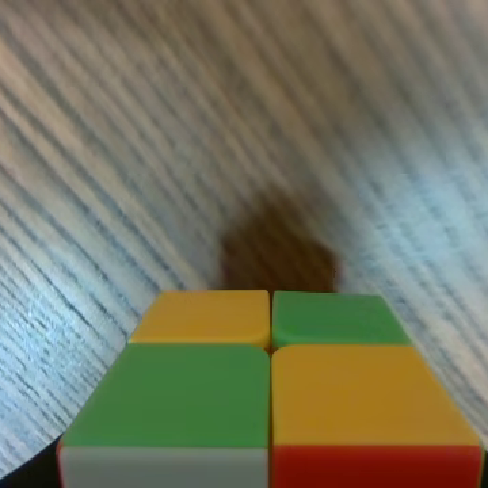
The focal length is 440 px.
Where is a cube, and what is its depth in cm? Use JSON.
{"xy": [168, 431], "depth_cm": 5.3}
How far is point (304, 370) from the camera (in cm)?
6.5
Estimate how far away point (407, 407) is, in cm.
5.7
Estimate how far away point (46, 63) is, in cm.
10.4
